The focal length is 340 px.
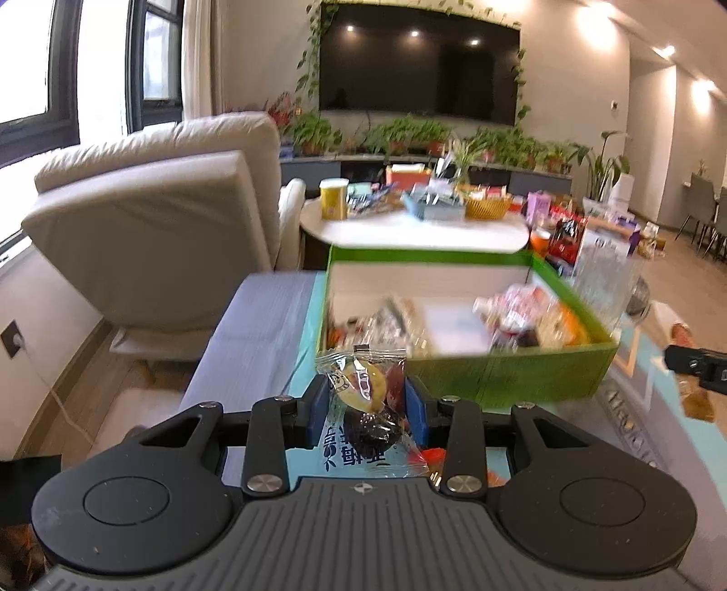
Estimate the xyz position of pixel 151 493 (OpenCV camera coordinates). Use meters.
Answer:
(-0.041, 0.036, 0.049)

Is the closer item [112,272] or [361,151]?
[112,272]

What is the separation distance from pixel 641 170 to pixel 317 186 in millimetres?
3614

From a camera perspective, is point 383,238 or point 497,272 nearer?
point 497,272

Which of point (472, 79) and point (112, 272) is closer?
point (112, 272)

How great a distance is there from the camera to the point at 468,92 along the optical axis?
2149 millimetres

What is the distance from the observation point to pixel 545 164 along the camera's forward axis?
7.752ft

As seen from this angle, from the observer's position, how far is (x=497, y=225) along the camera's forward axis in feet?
3.37

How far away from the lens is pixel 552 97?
217.0 cm

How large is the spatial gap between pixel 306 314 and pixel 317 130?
2154 mm

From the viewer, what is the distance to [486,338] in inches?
14.41

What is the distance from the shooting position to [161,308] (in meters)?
0.75

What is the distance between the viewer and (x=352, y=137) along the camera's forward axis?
7.627ft

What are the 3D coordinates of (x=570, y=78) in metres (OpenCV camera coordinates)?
(1.812, -1.974, 2.067)

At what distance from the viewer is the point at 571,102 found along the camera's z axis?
2.19 meters

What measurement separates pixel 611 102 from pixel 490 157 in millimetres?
1609

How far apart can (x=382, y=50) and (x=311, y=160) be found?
999 millimetres
